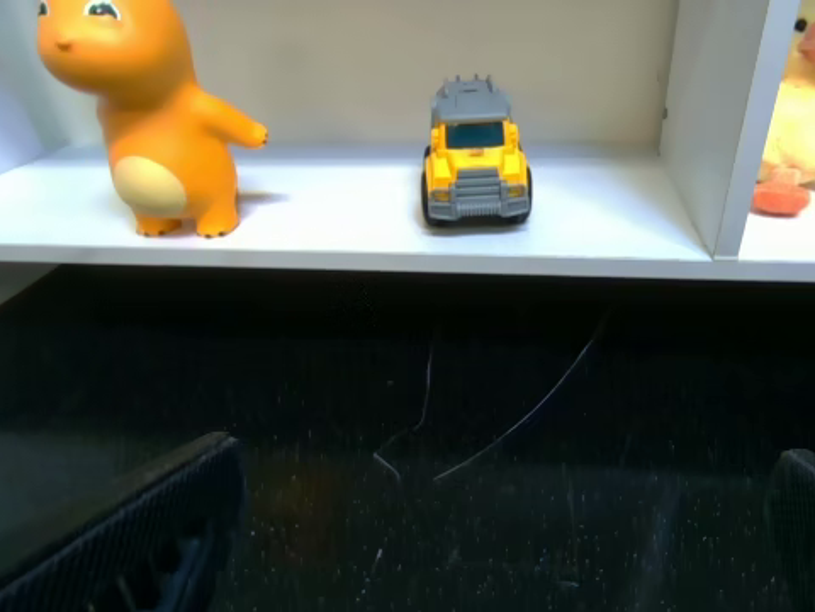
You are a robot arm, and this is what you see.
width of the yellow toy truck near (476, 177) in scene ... 5.6 centimetres
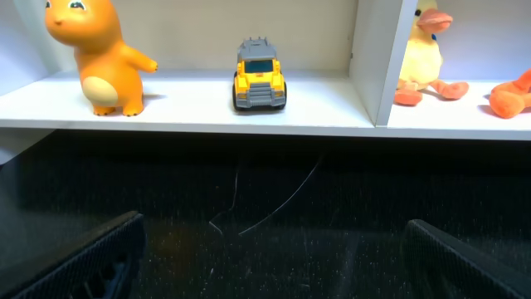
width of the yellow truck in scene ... 5.5 centimetres
